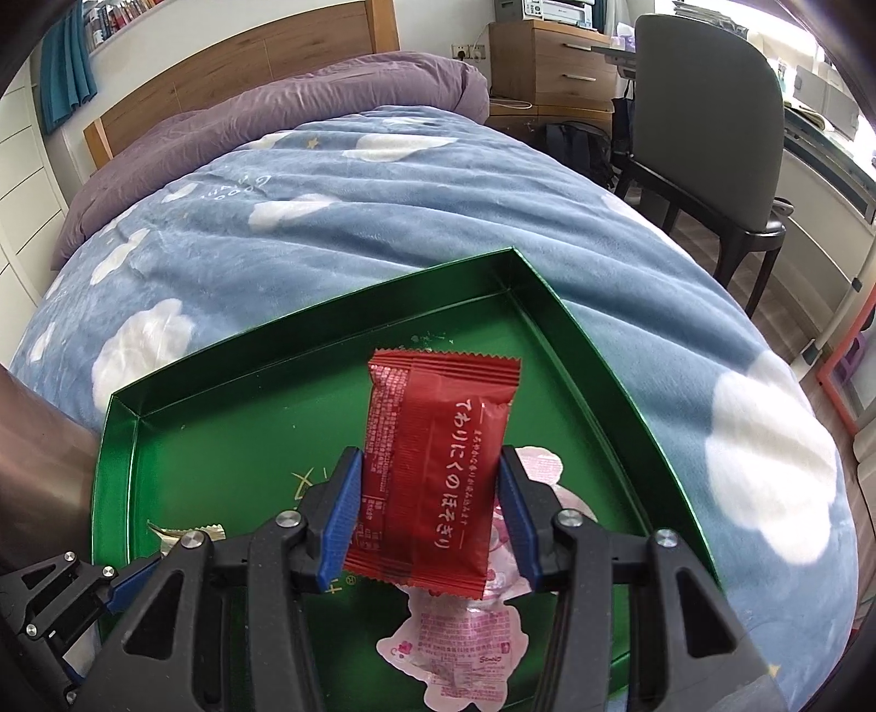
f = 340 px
Query: Camera distance of the green tray near (226, 434)? Spell it out.
Result: Seventeen centimetres.
Query: Camera distance of the pink packet near (464, 646)? Spell it out.
Result: Nine centimetres.
Query: Camera distance of the red snack packet near (439, 409)? Spell it out.
Result: Eleven centimetres.
Query: Camera distance of the blue cloud-print blanket near (311, 213)? Spell it out.
Result: Thirty centimetres.
Query: Camera distance of the purple duvet near (184, 142)? Spell it out.
Result: Sixty-three centimetres.
Query: Could you tell me the width of the red snack packet near (439, 409)? Spell it out.
Result: Five centimetres.
